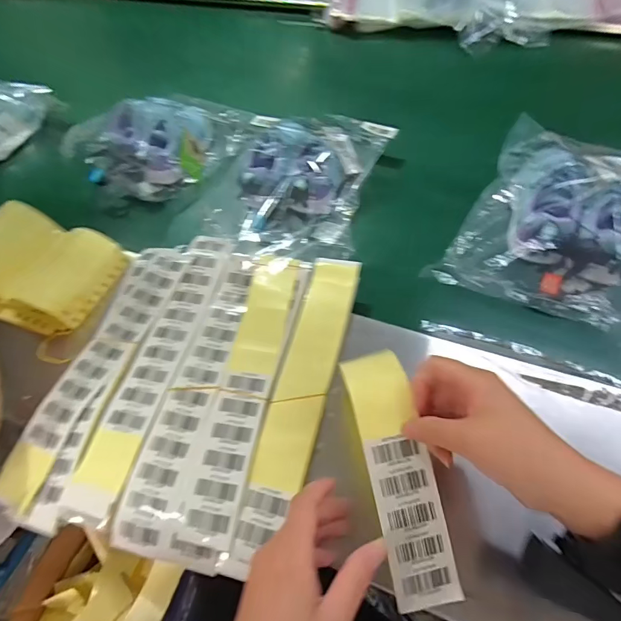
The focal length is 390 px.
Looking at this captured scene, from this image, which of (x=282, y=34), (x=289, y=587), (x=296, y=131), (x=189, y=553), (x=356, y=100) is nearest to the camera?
(x=289, y=587)

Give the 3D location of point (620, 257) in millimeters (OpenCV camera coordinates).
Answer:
(330, -56, 413)

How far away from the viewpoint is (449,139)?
1212mm

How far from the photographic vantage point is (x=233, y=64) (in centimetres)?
118.9

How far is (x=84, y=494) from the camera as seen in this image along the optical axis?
36.1cm

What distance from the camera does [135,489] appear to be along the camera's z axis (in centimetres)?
35.5

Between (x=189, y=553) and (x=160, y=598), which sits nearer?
(x=189, y=553)

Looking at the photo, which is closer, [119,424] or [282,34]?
[119,424]

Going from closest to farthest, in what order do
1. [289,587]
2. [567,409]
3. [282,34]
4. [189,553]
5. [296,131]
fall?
[289,587] < [189,553] < [567,409] < [296,131] < [282,34]

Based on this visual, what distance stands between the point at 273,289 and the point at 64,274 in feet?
0.831

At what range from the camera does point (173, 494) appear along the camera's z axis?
0.354m

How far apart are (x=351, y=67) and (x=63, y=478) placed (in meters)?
1.236

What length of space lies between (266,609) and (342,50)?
130.4 cm

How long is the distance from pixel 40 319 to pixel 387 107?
1103 millimetres

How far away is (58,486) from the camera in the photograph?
0.371m

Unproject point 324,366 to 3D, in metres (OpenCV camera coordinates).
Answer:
(0.015, 0.058, 0.404)

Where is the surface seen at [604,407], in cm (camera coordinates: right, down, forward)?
(27.9, 9.3, 36.9)

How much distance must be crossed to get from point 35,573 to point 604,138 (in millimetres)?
1436

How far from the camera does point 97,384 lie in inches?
16.19

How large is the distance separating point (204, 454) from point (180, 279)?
0.694ft

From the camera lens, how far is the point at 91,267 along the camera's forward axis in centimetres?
48.2

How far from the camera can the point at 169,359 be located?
424 mm

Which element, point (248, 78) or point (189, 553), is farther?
point (248, 78)
